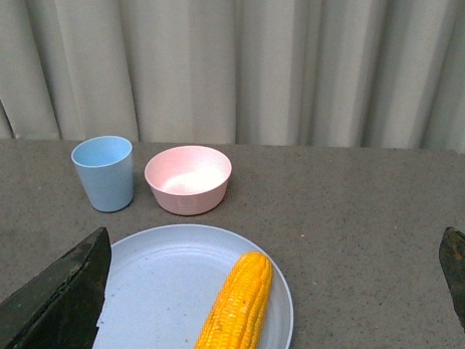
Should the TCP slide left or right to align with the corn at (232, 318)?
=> Hmm, left.
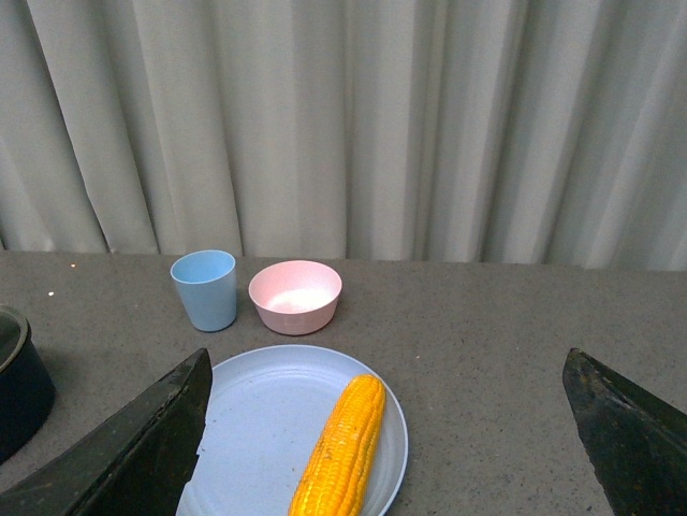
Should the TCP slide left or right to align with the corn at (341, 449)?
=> Hmm, left.
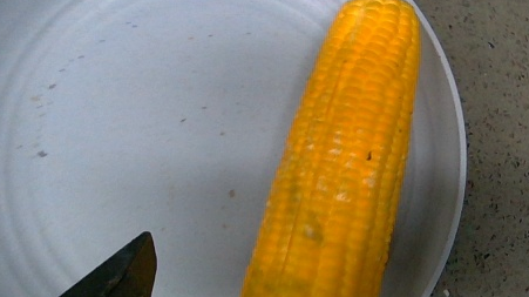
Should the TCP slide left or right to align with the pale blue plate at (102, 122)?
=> Hmm, left.
